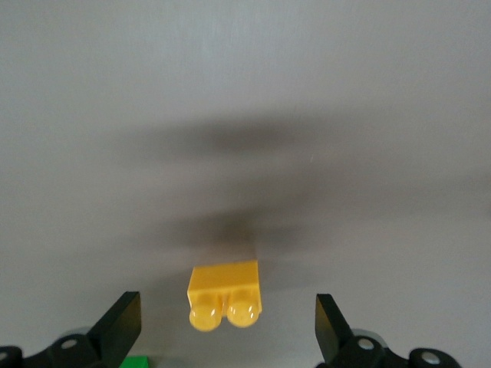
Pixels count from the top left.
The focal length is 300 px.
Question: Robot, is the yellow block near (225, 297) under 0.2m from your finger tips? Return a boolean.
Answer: True

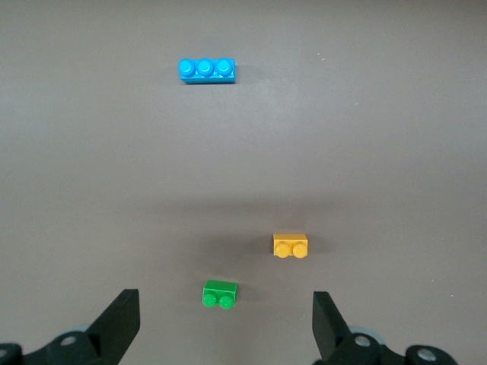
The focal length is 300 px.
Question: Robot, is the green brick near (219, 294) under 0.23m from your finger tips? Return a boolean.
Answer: False

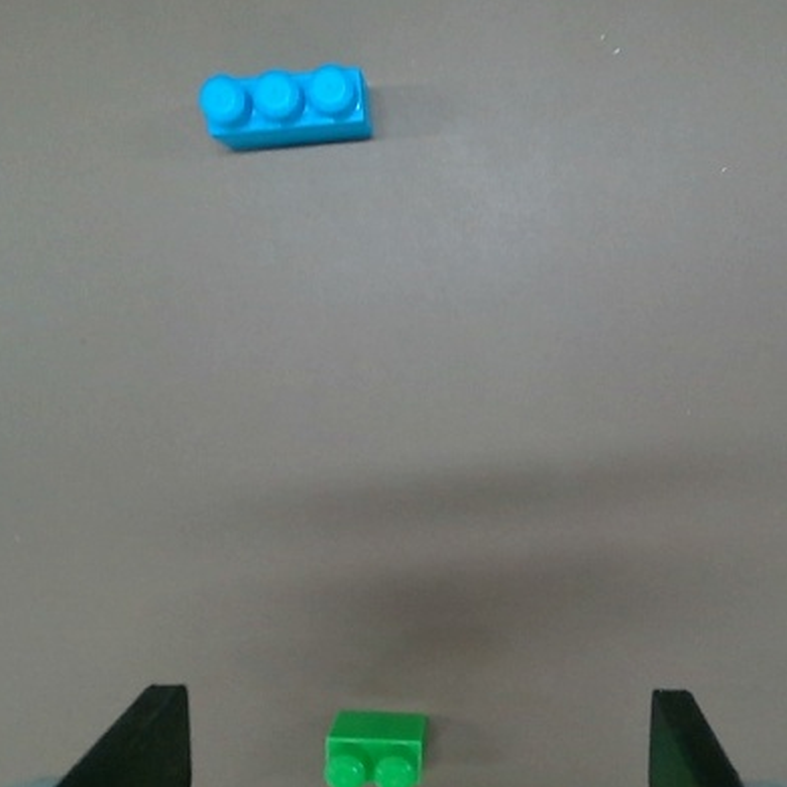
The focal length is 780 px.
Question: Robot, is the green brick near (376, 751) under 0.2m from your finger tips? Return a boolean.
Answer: False

